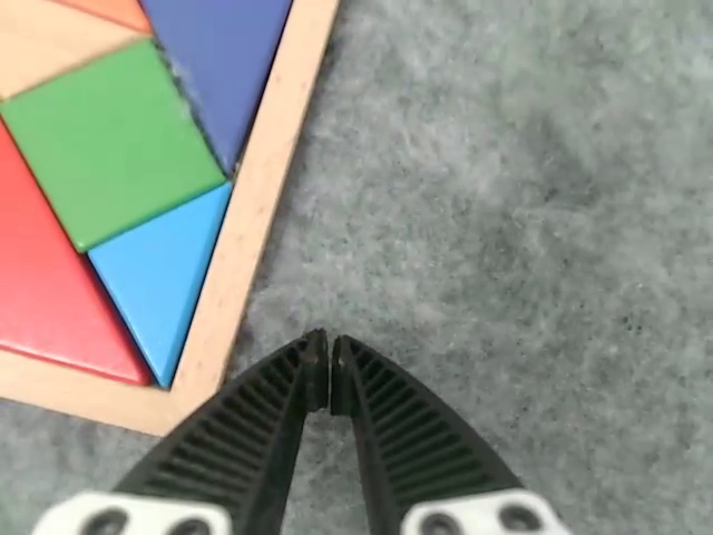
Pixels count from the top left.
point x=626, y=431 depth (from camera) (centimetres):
14.1
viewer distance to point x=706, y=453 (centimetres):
14.4
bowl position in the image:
bowl not found
